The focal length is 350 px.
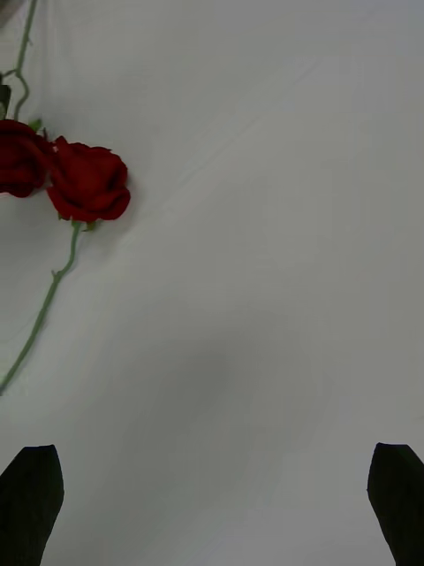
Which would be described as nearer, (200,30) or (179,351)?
(179,351)

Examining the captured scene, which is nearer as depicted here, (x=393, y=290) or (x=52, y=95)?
(x=393, y=290)

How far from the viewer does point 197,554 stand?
0.290 meters

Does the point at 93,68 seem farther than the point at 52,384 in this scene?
Yes

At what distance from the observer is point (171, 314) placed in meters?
0.334

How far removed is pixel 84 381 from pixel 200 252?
7.01 inches

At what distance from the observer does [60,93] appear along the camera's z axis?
43.6 cm

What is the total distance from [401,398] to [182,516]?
0.683ft

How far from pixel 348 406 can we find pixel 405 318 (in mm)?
81

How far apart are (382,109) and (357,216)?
9.9cm

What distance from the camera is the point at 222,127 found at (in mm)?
349

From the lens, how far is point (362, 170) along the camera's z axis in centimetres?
29.6

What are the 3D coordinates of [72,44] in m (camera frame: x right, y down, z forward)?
(-0.174, -0.309, 0.443)

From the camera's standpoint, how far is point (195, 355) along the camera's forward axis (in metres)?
0.319

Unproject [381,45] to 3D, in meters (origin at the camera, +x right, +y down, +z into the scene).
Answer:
(0.156, -0.214, 0.308)

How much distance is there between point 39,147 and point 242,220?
0.227 metres

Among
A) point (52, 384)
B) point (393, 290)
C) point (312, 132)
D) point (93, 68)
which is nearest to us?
point (393, 290)

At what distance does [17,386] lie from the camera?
382 millimetres

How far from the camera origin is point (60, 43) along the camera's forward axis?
45.1 cm

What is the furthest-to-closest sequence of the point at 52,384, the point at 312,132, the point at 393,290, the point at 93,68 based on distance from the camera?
the point at 93,68 > the point at 52,384 > the point at 312,132 > the point at 393,290

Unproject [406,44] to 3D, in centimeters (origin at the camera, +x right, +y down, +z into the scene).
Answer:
(17.5, -21.0, 30.1)

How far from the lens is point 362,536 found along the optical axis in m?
0.253

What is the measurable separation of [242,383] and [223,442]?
53 mm
